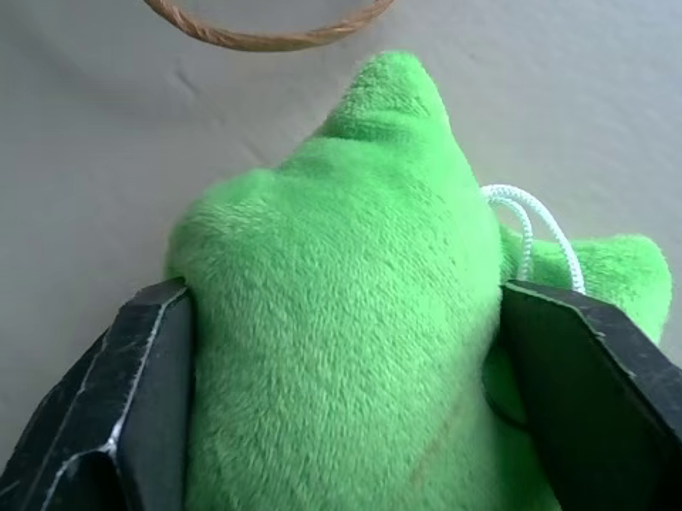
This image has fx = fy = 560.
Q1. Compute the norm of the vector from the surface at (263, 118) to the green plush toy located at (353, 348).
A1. Estimated: 84 mm.

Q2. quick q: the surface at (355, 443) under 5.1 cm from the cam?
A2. No

